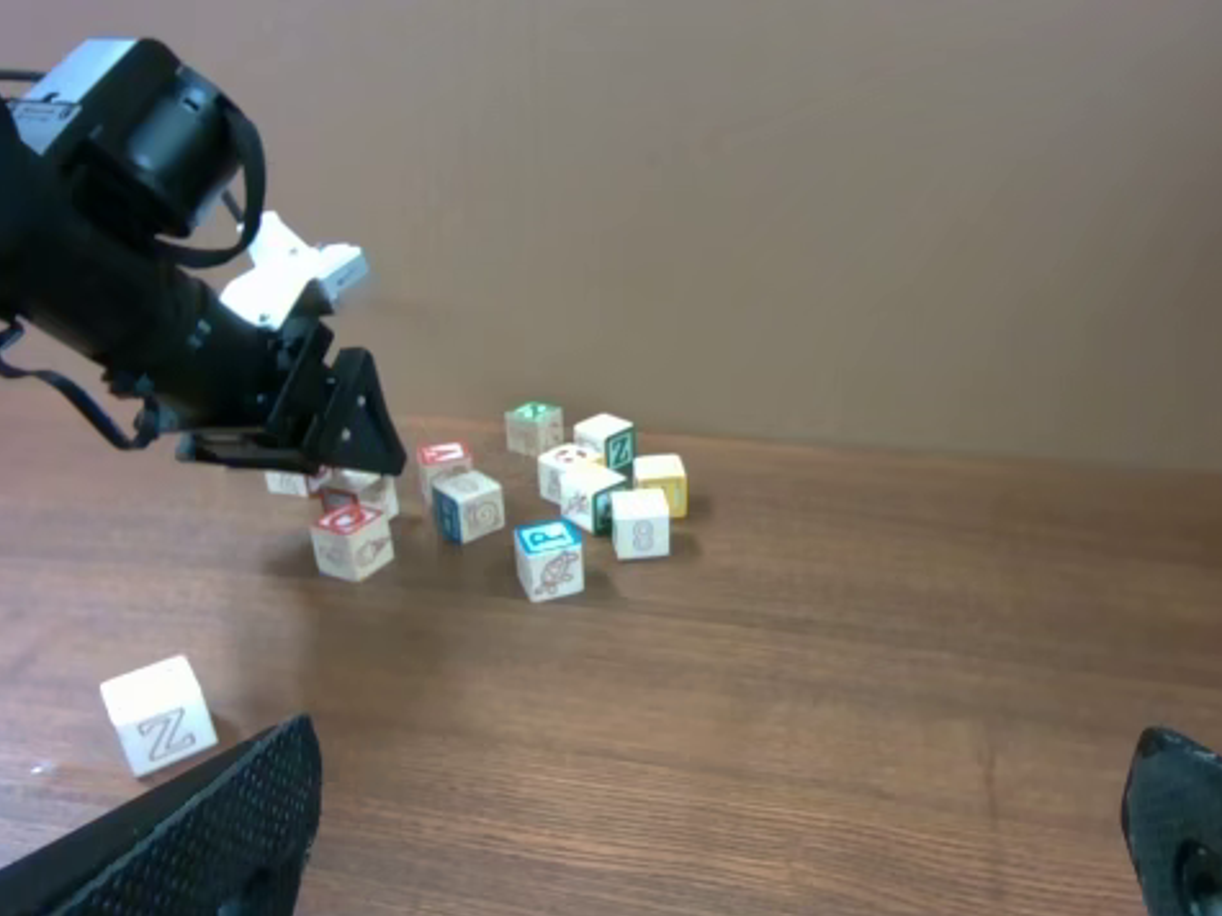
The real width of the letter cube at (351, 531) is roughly 40 millimeters.
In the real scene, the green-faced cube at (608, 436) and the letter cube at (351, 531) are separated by 172 millimeters, point to point.
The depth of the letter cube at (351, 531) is 440 millimeters.
